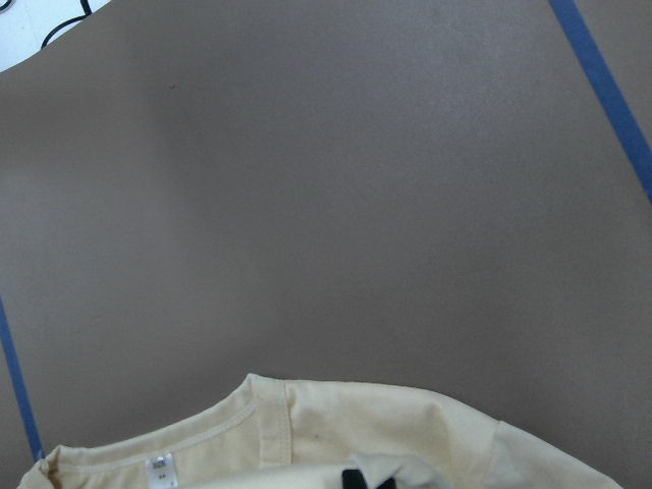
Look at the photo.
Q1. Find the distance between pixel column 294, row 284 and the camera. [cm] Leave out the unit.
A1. 26.8

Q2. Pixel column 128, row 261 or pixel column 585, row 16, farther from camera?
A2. pixel column 128, row 261

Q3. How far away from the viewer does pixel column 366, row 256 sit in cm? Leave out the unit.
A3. 25.7

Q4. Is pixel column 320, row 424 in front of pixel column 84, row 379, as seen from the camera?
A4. yep

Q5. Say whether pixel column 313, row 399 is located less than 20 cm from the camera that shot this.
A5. nope

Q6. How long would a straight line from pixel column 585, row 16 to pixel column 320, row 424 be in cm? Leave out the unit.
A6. 24.7

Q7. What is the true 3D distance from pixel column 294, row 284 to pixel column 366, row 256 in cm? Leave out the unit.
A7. 4.4

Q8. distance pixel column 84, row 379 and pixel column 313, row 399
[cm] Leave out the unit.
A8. 16.2

